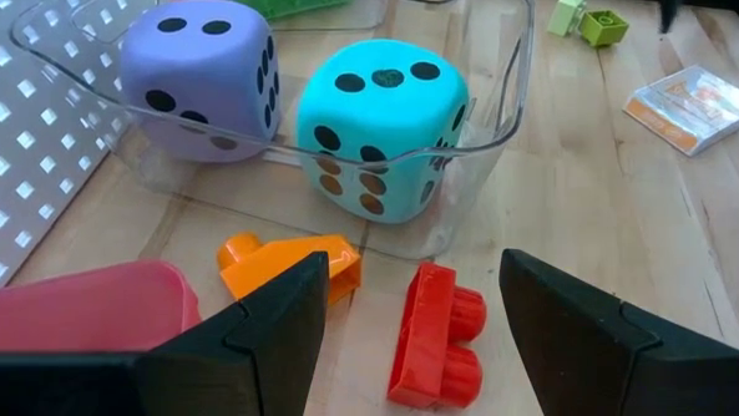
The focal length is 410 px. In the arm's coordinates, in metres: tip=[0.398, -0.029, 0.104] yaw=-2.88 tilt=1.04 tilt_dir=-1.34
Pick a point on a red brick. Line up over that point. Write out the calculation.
Red brick: pixel (434, 334)
Going straight down, the gripper lands at: (392, 371)
Gap right in the image ≈ 0.019 m
Gap up in the image ≈ 0.014 m
Image right, in the arm's axes = (cos(yaw), sin(yaw)) = (cos(-2.88), sin(-2.88)) = (-0.966, -0.259)
Image up, in the arm's axes = (-sin(yaw), cos(yaw)) = (0.259, -0.966)
Move = gap right · image right + gap up · image up = 0.019 · (-0.966, -0.259) + 0.014 · (0.259, -0.966) = (-0.015, -0.018) m
New position = tip + move = (0.398, -0.029) + (-0.015, -0.018) = (0.383, -0.047) m
Length of the move = √((-0.015)² + (-0.018)²) = 0.023 m
Lined up already (within 0.02 m)? 0.023 ≥ 0.02, so no
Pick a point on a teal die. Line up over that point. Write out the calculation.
Teal die: pixel (378, 127)
Going straight down, the gripper lands at: (392, 371)
Gap right in the image ≈ -0.010 m
Gap up in the image ≈ 0.098 m
Image right, in the arm's axes = (cos(yaw), sin(yaw)) = (cos(-2.88), sin(-2.88)) = (-0.966, -0.259)
Image up, in the arm's axes = (-sin(yaw), cos(yaw)) = (0.259, -0.966)
Move = gap right · image right + gap up · image up = -0.010 · (-0.966, -0.259) + 0.098 · (0.259, -0.966) = (0.035, -0.092) m
New position = tip + move = (0.398, -0.029) + (0.035, -0.092) = (0.433, -0.121) m
Length of the move = √(0.035² + (-0.092)²) = 0.098 m
Lined up already (within 0.02 m)? 0.098 ≥ 0.02, so no
